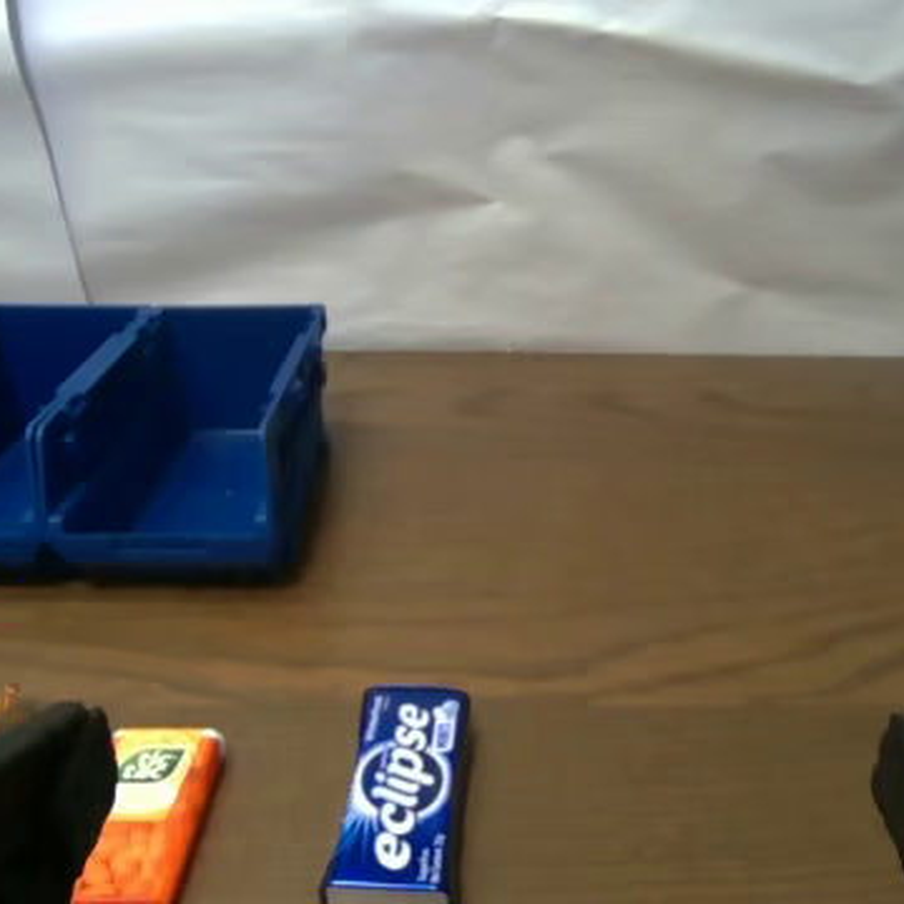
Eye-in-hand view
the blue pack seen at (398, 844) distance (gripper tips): 0.17 m.
